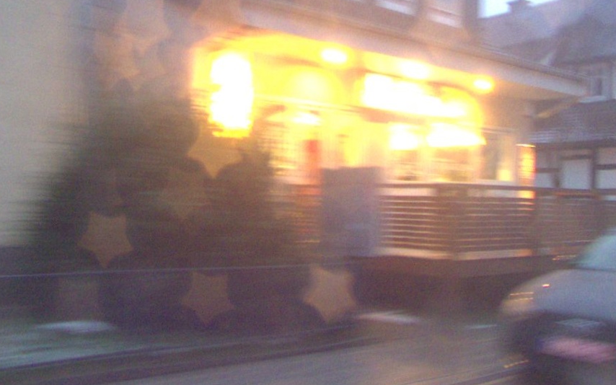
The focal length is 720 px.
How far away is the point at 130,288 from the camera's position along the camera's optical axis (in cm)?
598

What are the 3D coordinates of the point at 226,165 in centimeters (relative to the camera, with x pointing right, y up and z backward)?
(-89, 28, -765)

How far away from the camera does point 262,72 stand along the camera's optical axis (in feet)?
37.2

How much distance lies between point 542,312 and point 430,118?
8.42 meters

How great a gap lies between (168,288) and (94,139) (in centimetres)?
195

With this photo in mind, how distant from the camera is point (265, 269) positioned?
24.1 feet

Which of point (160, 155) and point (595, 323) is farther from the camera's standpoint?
point (160, 155)

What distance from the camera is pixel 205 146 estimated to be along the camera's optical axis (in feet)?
23.9

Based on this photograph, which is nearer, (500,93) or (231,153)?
(231,153)

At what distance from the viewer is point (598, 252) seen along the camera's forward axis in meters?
8.14

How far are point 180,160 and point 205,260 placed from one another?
112cm

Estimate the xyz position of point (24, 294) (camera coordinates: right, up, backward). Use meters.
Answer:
(-3.01, -1.04, -7.30)

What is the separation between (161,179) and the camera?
7.40 meters

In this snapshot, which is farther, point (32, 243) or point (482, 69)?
point (482, 69)

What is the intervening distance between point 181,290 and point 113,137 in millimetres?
1864

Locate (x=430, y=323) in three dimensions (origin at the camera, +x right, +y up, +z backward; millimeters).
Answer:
(1537, -1603, -9264)

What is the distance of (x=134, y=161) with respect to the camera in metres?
7.50

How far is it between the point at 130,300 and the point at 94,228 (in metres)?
0.80

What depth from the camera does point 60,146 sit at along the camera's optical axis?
7.58m

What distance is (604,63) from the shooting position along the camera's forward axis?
21.9 metres

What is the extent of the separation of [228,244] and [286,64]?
16.3 feet

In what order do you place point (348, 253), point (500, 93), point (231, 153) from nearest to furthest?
point (231, 153) → point (348, 253) → point (500, 93)

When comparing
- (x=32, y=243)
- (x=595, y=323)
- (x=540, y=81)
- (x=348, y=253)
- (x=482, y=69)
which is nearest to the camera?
(x=595, y=323)
